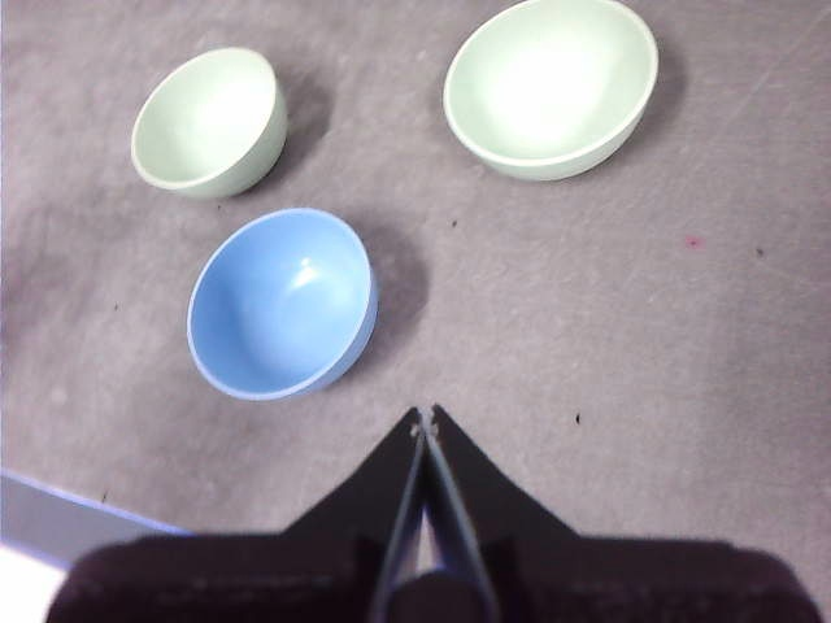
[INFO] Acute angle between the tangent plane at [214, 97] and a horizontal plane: 52°
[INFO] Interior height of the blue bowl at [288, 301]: 5 cm
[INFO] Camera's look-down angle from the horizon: 62°
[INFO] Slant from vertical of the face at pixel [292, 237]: 23°
